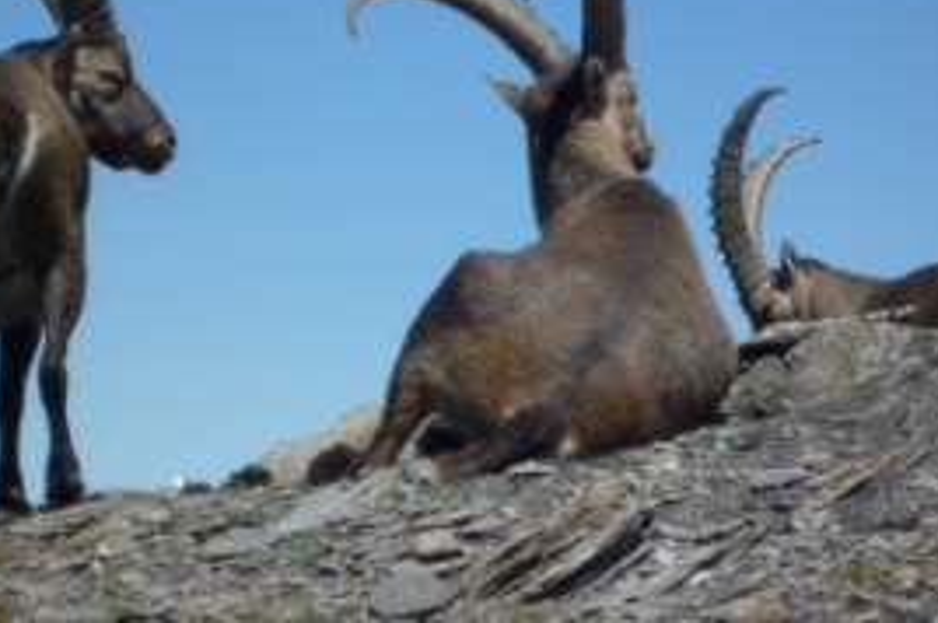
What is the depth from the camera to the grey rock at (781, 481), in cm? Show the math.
Edge pixels: (748, 484), (808, 474)
Real span parallel to the image plane: about 30.3 cm
Span in the image = sqrt((808 - 748)^2 + (484 - 474)^2) = 61 px
Focal length: about 2620 px
Depth = focal length * real span / span in the image = 2620 * 30.3 / 61 = 1301.4 cm
